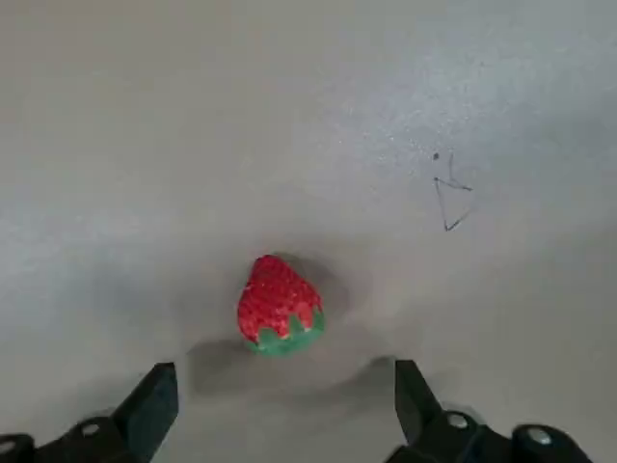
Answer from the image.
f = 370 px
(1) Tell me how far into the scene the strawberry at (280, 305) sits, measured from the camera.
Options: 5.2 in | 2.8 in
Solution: 5.2 in
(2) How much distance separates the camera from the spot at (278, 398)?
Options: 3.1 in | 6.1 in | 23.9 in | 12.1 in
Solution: 6.1 in
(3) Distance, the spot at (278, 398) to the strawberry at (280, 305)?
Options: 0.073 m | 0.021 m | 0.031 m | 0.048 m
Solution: 0.048 m
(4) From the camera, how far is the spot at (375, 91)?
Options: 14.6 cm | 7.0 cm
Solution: 14.6 cm
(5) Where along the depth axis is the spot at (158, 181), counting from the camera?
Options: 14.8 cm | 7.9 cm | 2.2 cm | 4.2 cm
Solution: 14.8 cm
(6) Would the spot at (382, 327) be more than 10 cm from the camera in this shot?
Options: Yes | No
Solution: Yes
